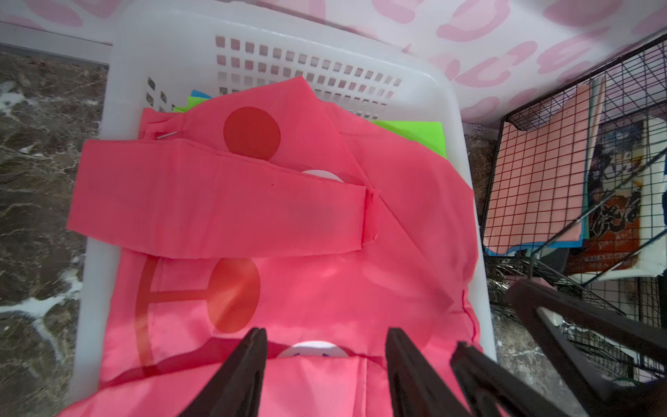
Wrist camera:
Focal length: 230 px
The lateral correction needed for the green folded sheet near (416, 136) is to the right.
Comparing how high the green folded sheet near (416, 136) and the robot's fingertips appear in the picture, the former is higher.
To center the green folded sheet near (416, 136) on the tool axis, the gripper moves 7.8 cm to the right and 4.7 cm up.
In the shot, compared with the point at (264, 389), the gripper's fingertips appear higher.
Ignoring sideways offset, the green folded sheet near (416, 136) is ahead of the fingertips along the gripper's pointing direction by 14.8 cm.
